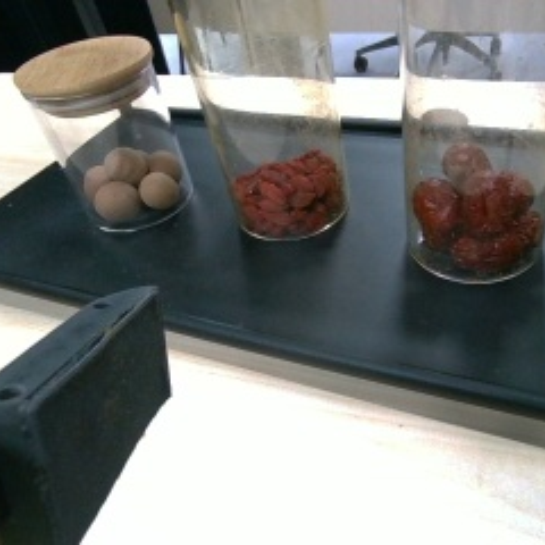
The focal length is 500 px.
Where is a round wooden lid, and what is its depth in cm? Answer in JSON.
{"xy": [94, 64], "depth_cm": 24.2}
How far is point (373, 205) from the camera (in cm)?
27.6
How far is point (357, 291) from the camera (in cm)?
22.9
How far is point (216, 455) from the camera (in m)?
0.183
